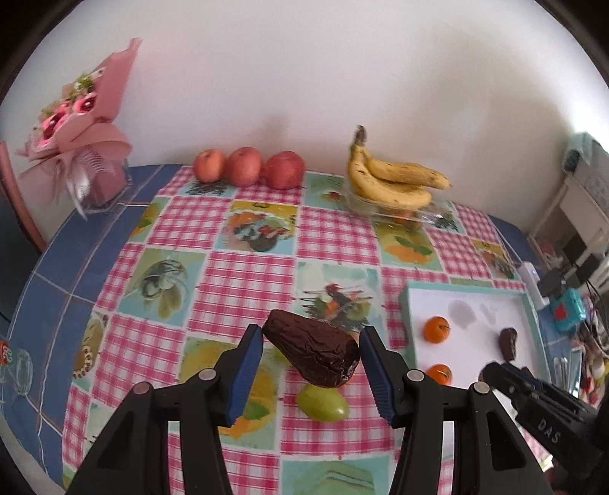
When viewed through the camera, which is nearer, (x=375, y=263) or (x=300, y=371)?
(x=300, y=371)

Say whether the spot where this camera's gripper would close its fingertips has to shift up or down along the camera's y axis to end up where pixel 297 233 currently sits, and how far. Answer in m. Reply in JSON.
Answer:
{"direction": "up", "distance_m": 0.089}

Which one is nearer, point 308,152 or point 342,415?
point 342,415

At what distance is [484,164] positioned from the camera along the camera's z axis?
41.3 centimetres

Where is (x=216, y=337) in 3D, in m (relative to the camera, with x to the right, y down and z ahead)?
(-0.107, 0.080, 0.249)

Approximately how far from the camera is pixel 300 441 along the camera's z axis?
0.190 metres

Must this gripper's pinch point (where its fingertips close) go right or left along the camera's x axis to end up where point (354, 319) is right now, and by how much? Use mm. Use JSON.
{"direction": "right", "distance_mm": 58}

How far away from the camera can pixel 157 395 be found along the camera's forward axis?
0.207ft

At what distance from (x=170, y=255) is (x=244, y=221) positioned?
12.8 centimetres

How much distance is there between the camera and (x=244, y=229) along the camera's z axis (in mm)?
348

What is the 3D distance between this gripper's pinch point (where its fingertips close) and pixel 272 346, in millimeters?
140

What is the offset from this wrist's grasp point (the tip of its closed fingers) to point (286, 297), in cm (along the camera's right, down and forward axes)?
(-2.8, 0.3, 16.2)

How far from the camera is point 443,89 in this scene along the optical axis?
306 mm

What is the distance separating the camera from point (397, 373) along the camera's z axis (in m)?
0.075

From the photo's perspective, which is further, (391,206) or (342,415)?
(391,206)

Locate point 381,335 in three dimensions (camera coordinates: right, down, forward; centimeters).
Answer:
(9.2, 8.4, 27.6)

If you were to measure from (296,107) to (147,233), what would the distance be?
0.363 meters

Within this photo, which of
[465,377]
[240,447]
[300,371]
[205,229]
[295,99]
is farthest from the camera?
[295,99]

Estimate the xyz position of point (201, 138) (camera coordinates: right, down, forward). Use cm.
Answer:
(-24.1, -29.3, 42.8)

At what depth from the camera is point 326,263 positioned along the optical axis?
32.8cm

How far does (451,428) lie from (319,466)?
0.545 ft

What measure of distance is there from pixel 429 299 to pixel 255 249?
0.870ft

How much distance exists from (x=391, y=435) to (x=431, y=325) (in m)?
0.143

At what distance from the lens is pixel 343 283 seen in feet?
1.032

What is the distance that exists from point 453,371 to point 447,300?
112 mm

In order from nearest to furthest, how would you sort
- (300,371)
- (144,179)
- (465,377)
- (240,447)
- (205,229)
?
1. (300,371)
2. (240,447)
3. (465,377)
4. (205,229)
5. (144,179)

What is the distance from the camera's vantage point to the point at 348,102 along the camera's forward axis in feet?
1.211
